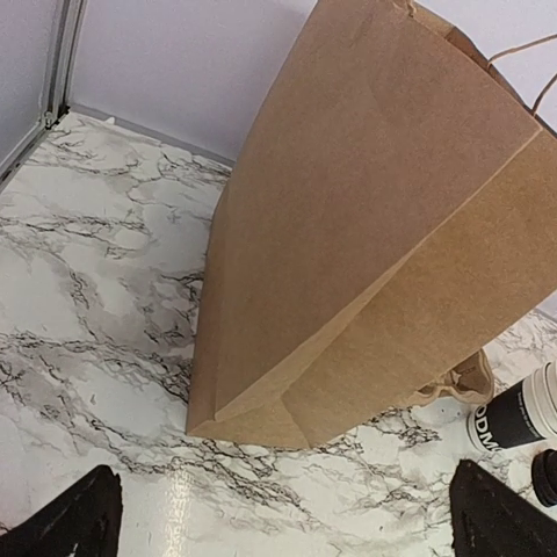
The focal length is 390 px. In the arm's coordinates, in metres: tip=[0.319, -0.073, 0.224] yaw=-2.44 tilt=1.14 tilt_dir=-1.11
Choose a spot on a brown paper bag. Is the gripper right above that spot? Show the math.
Brown paper bag: pixel (402, 211)
Going straight down, the gripper lands at: (154, 516)
Gap right in the image: about 0.031 m
Gap up in the image: about 0.086 m
Image right, in the arm's axes = (cos(yaw), sin(yaw)) = (cos(-2.44), sin(-2.44)) = (-0.764, -0.645)
Image up, in the arm's axes = (-sin(yaw), cos(yaw)) = (0.645, -0.764)
Move = gap right * image right + gap up * image up = 0.031 * (-0.764, -0.645) + 0.086 * (0.645, -0.764) = (0.032, -0.086) m
Target = tip + move = (0.319, -0.073) + (0.032, -0.086) = (0.351, -0.159) m
Length of the move = sqrt(0.032^2 + (-0.086)^2) = 0.092 m
Lined up (within 0.02 m)? 0.092 >= 0.02, so no
